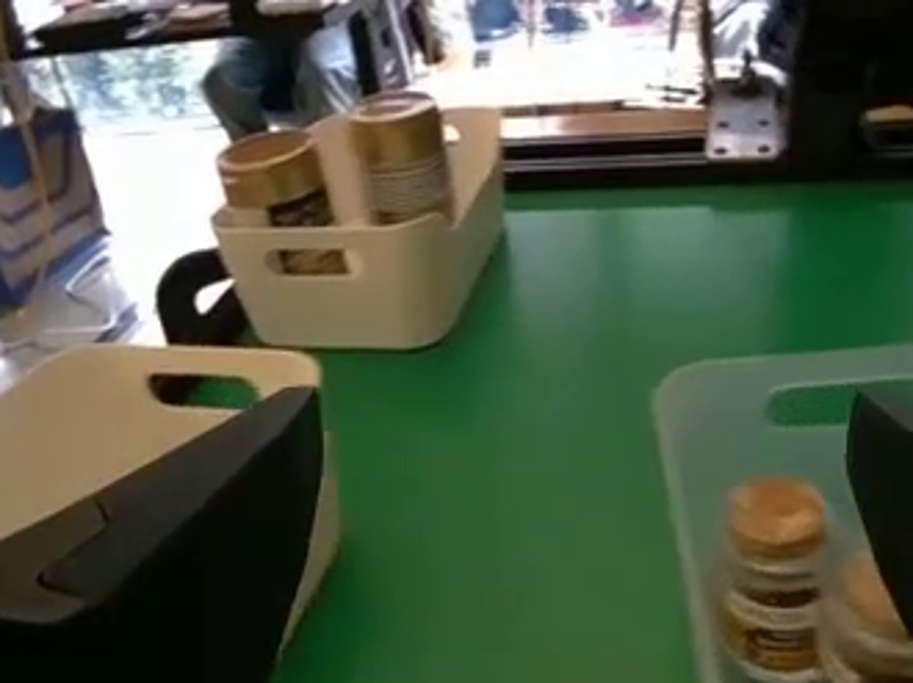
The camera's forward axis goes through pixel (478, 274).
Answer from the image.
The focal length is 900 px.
[request] Give the position of the tan-lidded jar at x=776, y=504 in the camera frame (x right, y down, z forward), in inches.
[reply] (3.6, 2.8, 10.9)
